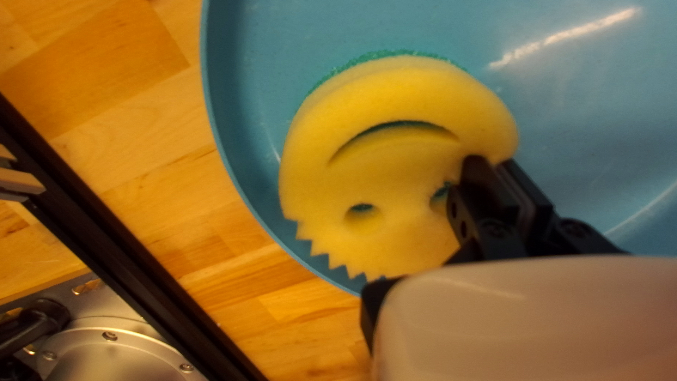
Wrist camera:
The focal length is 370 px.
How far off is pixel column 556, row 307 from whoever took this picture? 0.068 metres.
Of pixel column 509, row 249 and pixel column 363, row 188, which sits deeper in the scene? Pixel column 363, row 188.
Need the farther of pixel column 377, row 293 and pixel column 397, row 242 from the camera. Pixel column 397, row 242.
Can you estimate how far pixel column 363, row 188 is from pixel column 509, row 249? 0.067 metres.
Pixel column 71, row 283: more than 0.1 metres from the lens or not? Yes.
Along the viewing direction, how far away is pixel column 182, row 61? 0.168 metres.
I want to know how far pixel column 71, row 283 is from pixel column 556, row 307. 0.269 metres.
